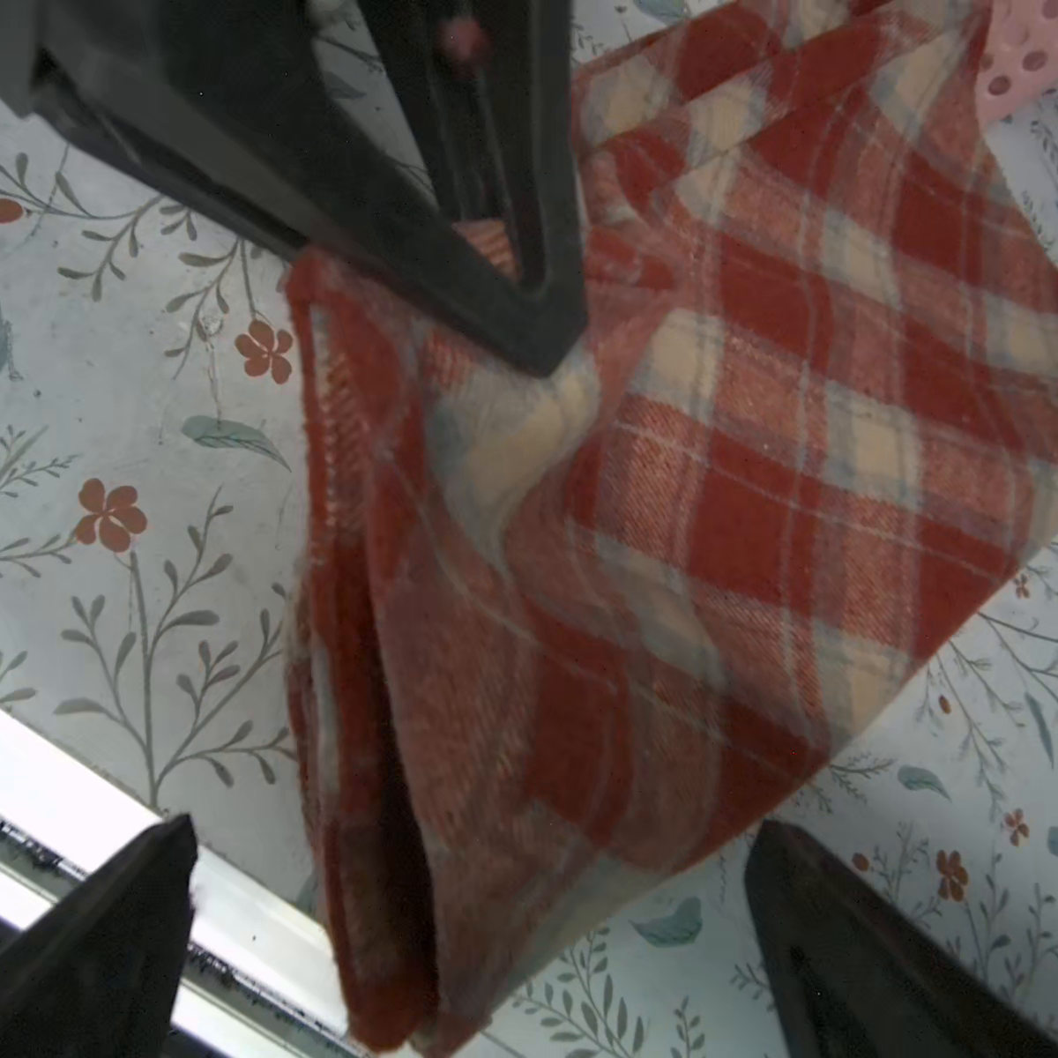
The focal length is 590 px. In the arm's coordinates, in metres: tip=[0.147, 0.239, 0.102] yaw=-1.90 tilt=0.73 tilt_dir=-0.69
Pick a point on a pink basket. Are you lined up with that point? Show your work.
Pink basket: pixel (1051, 41)
Spot straight below the gripper: (398, 760)
Gap right in the picture: about 0.292 m
Gap up in the picture: about 0.301 m
Picture right, in the arm's axes = (cos(yaw), sin(yaw)) = (cos(-1.90), sin(-1.90)) = (-0.323, -0.946)
Picture up, in the arm's axes = (-sin(yaw), cos(yaw)) = (0.946, -0.323)
Move = gap right * picture right + gap up * picture up = 0.292 * (-0.323, -0.946) + 0.301 * (0.946, -0.323) = (0.190, -0.373) m
New position = tip + move = (0.147, 0.239) + (0.190, -0.373) = (0.337, -0.134) m
Length of the move = sqrt(0.190^2 + (-0.373)^2) = 0.419 m
Lined up (within 0.02 m)? 0.419 >= 0.02, so no
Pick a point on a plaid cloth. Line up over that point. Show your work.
Plaid cloth: pixel (651, 560)
Spot straight below the gripper: (398, 760)
Gap right in the picture: about 0.087 m
Gap up in the picture: about 0.062 m
Picture right, in the arm's axes = (cos(yaw), sin(yaw)) = (cos(-1.90), sin(-1.90)) = (-0.323, -0.946)
Picture up, in the arm's axes = (-sin(yaw), cos(yaw)) = (0.946, -0.323)
Move = gap right * picture right + gap up * picture up = 0.087 * (-0.323, -0.946) + 0.062 * (0.946, -0.323) = (0.031, -0.102) m
New position = tip + move = (0.147, 0.239) + (0.031, -0.102) = (0.178, 0.137) m
Length of the move = sqrt(0.031^2 + (-0.102)^2) = 0.107 m
Already lined up (within 0.02 m)? 0.107 >= 0.02, so no
